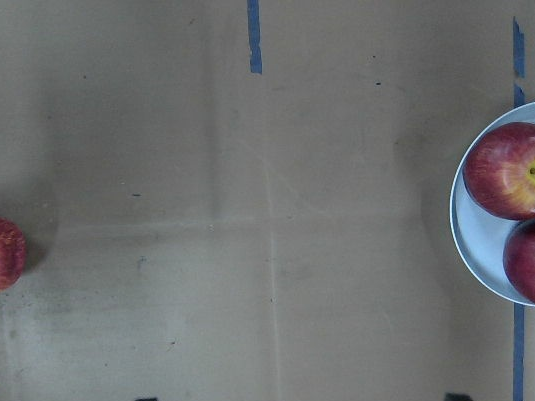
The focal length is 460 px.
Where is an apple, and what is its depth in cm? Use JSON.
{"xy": [518, 169], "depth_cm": 35.3}
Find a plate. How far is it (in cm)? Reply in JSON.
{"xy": [480, 234], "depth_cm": 42.2}
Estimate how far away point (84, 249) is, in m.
0.424
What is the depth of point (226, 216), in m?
0.424
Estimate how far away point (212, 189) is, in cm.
42.1
